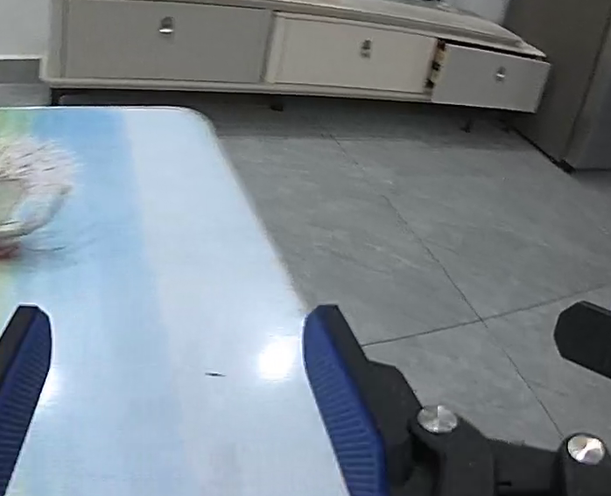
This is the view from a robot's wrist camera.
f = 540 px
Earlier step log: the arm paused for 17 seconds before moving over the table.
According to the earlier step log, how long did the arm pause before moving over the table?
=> The arm paused for 17 seconds.
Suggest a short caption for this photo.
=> Robot gripper above a shiny table
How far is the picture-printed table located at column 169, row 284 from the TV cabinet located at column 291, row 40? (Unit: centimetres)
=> 130 cm.
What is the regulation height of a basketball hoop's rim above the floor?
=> A regulation basketball rim is 10 feet, or about 3.05 metres, above the floor.
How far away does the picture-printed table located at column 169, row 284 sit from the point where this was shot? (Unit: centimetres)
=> 34 cm.
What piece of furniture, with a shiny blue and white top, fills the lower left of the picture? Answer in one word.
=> Table
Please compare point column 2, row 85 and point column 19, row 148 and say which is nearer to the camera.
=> Point column 19, row 148.
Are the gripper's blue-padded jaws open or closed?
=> The gripper is open.
